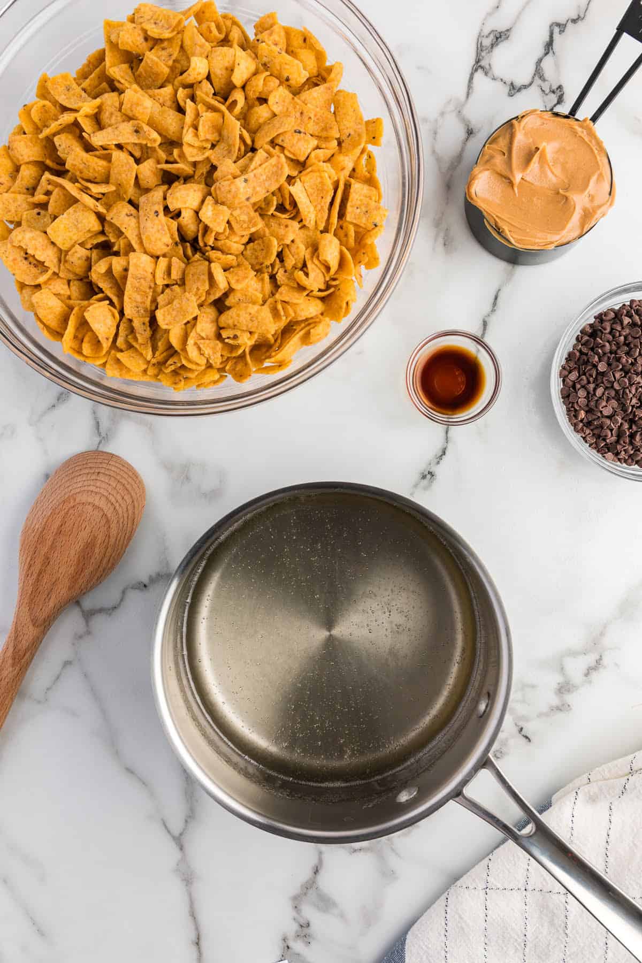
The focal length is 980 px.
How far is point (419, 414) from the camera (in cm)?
56.6
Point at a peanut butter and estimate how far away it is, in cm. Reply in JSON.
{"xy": [543, 180], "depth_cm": 51.0}
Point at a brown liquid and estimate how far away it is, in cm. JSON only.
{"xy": [450, 380], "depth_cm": 56.9}
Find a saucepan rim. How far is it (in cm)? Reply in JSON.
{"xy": [409, 811], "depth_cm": 48.2}
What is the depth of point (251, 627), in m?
0.54
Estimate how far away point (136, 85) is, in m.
0.46
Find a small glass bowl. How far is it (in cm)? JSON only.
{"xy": [481, 357], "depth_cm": 56.0}
